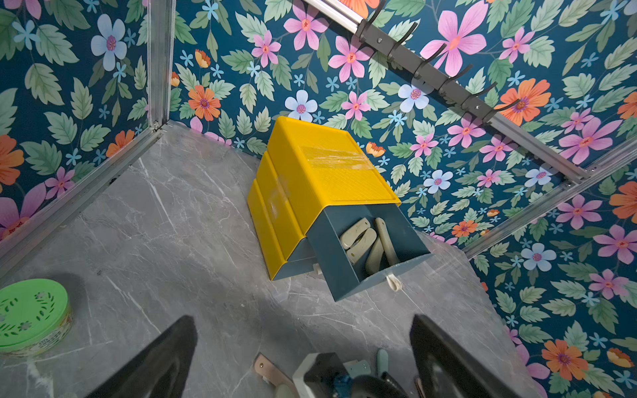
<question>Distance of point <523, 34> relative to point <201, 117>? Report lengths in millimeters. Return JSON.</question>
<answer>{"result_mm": 798}</answer>
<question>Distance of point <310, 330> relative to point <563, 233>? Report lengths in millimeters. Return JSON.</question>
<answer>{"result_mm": 859}</answer>
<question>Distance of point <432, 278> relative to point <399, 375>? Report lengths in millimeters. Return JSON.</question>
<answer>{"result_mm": 341}</answer>
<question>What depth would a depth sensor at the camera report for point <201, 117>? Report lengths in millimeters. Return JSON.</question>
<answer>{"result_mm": 633}</answer>
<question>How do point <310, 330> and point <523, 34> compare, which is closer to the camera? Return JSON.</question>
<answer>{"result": "point <310, 330>"}</answer>
